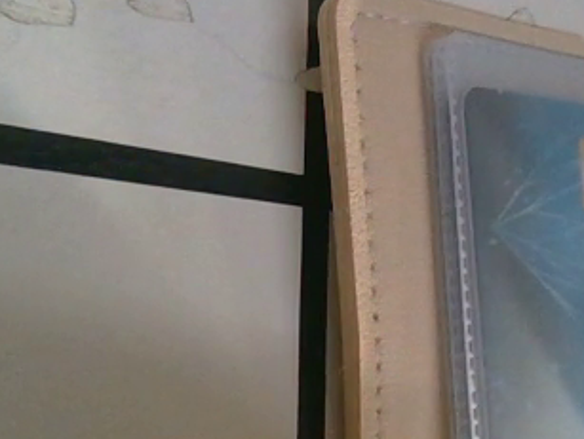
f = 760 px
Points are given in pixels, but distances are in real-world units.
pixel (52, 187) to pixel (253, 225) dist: 0.9 in
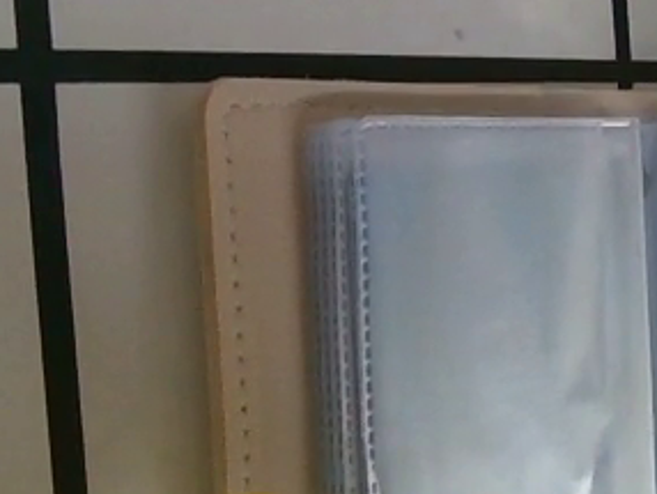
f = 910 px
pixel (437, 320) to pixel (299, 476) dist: 1.1 in
